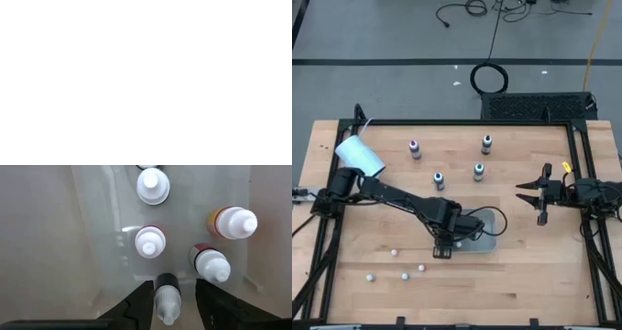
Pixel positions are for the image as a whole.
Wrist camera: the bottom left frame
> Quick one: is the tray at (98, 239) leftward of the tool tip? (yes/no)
yes
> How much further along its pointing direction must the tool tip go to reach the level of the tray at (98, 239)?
~27 millimeters
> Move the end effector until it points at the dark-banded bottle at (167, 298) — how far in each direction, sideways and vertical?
left by 5 millimeters, then down by 5 millimeters
